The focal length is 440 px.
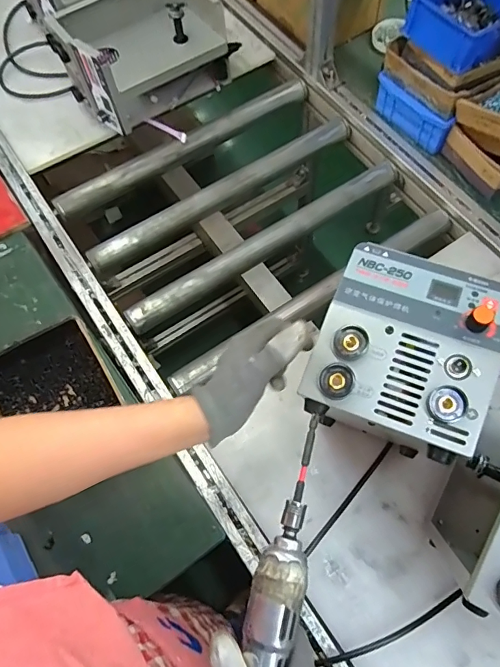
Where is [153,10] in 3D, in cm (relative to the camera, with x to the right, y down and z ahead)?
(-18.9, -63.6, 93.9)

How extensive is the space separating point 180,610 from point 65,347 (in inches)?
16.43

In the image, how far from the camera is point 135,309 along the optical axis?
2.527ft

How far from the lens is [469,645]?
0.514m

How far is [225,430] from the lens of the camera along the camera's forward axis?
0.409 metres

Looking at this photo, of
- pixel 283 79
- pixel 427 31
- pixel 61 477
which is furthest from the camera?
pixel 283 79

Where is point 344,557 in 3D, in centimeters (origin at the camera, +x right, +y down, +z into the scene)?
(12.7, 30.3, 57.5)

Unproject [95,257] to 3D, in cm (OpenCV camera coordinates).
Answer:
(-27.9, -13.6, 83.3)

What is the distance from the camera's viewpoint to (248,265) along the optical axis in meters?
0.825

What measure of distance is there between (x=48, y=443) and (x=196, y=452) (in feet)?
1.007

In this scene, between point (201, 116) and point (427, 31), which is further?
point (201, 116)

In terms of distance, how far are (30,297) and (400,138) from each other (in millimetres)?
744

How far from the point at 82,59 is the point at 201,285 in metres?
0.448

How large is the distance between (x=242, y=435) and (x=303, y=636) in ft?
1.118

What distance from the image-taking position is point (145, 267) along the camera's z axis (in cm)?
113.5

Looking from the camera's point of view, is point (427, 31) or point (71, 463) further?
point (427, 31)

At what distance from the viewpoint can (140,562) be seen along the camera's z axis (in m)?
0.577

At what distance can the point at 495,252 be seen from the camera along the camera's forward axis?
76.6 centimetres

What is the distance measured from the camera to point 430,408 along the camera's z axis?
1.207ft

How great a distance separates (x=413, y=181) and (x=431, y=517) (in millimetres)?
631

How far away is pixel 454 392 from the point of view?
36.4 centimetres

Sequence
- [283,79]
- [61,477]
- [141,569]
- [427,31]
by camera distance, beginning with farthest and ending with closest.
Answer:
[283,79]
[427,31]
[141,569]
[61,477]

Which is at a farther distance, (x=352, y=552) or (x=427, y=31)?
(x=427, y=31)
